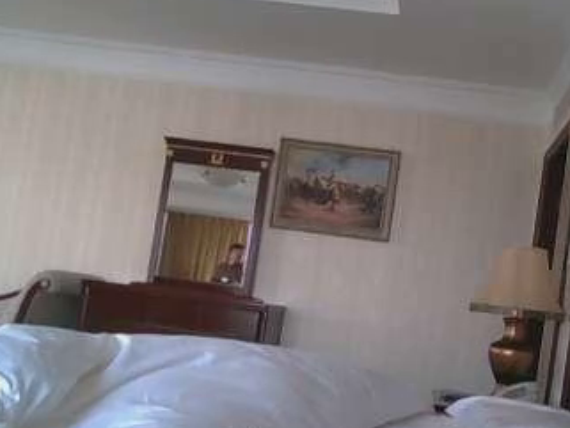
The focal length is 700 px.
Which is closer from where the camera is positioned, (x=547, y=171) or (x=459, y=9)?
(x=459, y=9)

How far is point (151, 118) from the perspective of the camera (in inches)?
194.70

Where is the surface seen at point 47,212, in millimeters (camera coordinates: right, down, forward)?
(-1591, 4, 4990)

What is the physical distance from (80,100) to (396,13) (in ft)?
7.864

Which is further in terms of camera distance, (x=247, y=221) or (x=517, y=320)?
(x=247, y=221)

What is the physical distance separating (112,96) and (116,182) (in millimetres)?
586

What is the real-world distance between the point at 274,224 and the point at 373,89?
110.8cm

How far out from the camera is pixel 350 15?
12.626 ft

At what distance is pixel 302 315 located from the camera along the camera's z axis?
454.2 centimetres

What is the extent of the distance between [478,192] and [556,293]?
136.0 centimetres

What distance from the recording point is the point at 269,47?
4535 mm

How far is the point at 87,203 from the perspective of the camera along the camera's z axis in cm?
494.4

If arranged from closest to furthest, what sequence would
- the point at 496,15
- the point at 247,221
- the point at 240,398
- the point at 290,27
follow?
1. the point at 240,398
2. the point at 496,15
3. the point at 290,27
4. the point at 247,221

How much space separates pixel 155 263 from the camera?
15.560 feet

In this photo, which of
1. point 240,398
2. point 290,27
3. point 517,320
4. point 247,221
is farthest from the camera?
point 247,221

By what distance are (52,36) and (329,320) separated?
2.700 m

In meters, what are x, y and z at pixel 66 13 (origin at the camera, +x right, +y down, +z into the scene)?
(-1.314, -1.214, 4.620)

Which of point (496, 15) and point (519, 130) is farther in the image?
point (519, 130)

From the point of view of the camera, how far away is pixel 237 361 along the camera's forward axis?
1534mm

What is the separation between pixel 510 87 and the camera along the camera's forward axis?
4444mm

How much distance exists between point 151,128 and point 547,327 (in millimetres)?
2959

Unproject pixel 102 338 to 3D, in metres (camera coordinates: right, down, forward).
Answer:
(-0.357, 0.248, 1.412)

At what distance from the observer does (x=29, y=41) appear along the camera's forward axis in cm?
519.2
